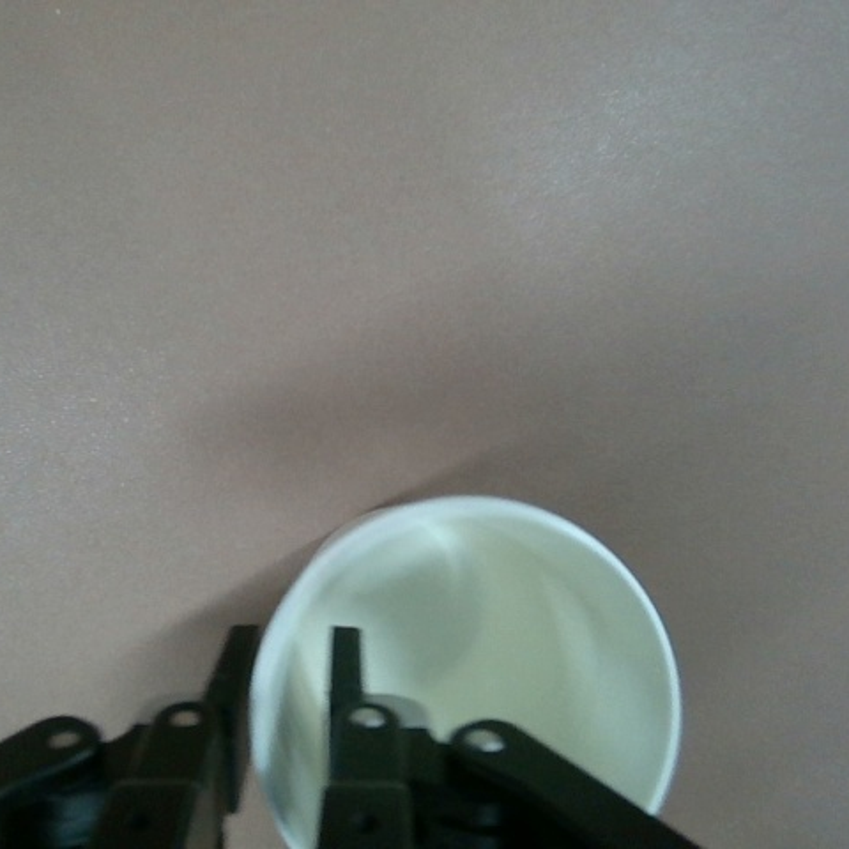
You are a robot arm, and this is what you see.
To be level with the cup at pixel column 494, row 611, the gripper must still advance 24 mm.
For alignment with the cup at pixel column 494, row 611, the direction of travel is right.
